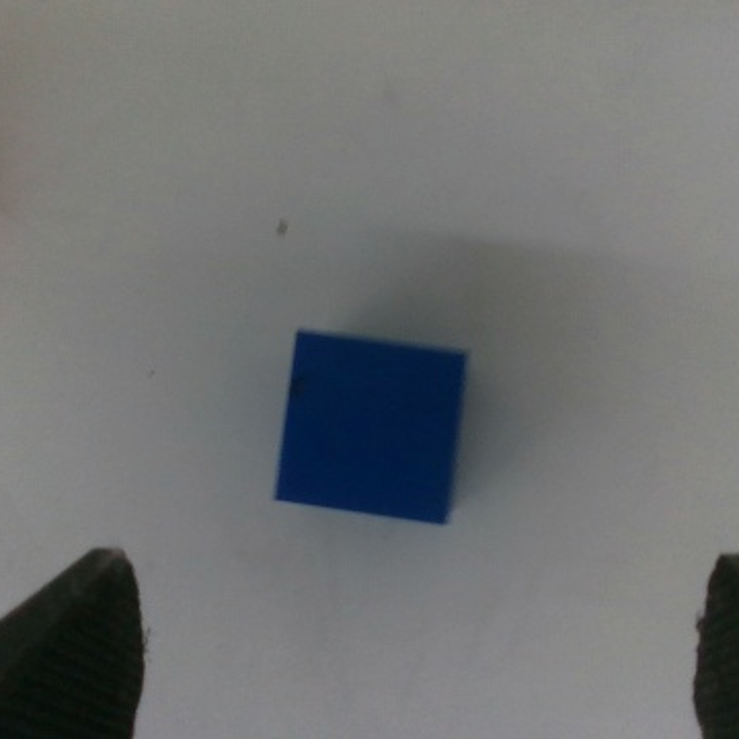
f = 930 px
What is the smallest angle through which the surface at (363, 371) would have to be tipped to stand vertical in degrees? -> 85°
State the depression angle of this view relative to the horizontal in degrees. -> 84°
